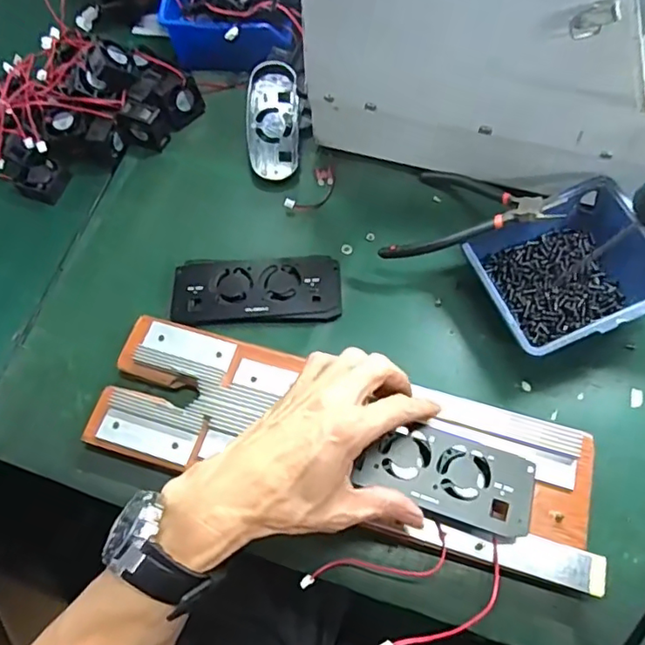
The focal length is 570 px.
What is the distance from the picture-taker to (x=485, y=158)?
0.505 metres

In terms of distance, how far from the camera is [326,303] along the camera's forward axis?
497 millimetres

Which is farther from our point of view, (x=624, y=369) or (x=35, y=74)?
(x=35, y=74)

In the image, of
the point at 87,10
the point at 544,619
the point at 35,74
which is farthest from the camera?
the point at 87,10

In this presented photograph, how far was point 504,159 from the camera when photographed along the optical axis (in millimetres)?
502

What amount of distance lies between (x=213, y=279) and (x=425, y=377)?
0.671ft

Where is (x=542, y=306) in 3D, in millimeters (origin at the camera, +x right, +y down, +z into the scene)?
(188, -14, 489)

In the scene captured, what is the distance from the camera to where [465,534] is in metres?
0.402

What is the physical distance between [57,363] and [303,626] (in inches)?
12.29

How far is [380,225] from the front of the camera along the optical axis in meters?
0.540

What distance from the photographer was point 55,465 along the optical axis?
0.443m

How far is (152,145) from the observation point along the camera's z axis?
22.95 inches

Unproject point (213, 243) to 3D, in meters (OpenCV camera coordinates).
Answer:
(-0.102, -0.074, 0.540)

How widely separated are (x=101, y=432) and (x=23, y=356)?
0.122m

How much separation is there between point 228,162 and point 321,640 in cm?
46.2

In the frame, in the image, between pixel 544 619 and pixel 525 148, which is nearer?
pixel 544 619

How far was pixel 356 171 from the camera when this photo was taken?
1.874 ft

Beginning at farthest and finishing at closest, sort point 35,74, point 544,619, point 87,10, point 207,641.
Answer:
point 87,10 > point 35,74 > point 207,641 > point 544,619

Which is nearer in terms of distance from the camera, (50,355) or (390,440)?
(390,440)

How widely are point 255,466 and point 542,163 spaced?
1.169 ft

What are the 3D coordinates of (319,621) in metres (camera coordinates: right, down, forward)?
(-0.003, 0.268, 0.512)

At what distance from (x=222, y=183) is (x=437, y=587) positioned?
1.340ft

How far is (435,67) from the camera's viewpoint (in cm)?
44.7
